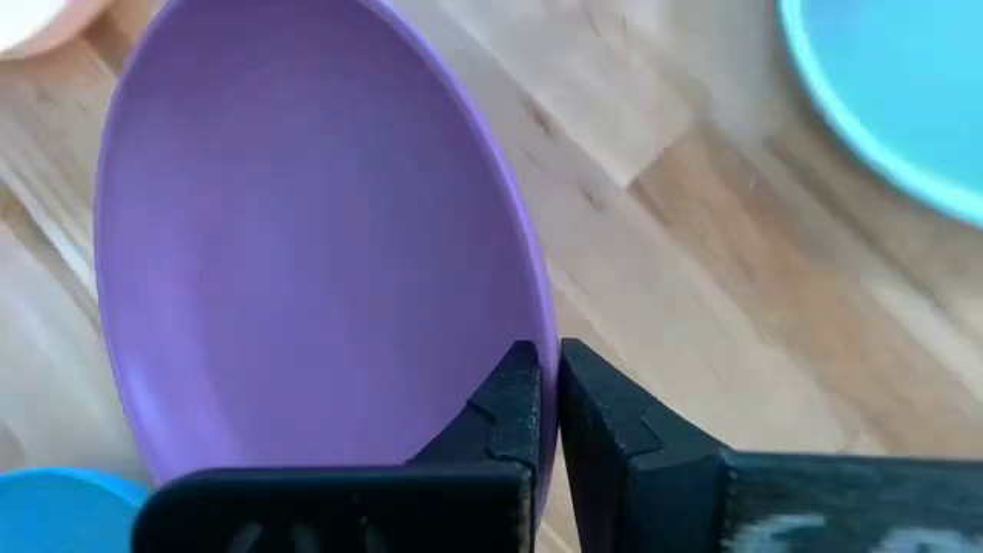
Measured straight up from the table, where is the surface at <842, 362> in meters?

0.000 metres

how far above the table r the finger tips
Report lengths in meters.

0.086 metres

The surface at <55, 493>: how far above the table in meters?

0.017 metres

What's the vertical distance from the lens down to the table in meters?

0.194 metres

